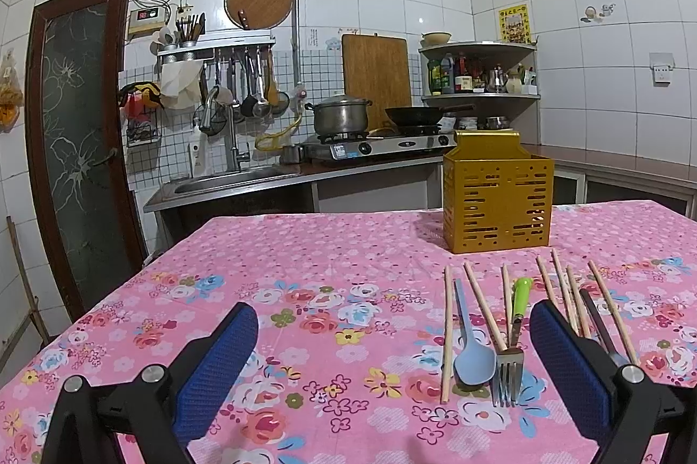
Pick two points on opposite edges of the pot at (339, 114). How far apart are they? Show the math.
Real size ≈ 23.7 cm
Opposite edges: (314, 117), (367, 113)
Size in the image = √((367 - 314)² + (117 - 113)²) = 53 px
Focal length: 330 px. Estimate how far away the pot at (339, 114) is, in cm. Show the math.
Distance = focal length × real size / size in the image = 330 × 23.7 / 53 = 147.6 cm
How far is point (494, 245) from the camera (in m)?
0.46
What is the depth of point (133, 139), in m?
1.08
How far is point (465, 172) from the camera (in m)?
0.42
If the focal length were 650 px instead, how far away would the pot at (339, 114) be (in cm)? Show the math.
Distance = focal length × real size / size in the image = 650 × 23.7 / 53 = 290.7 cm
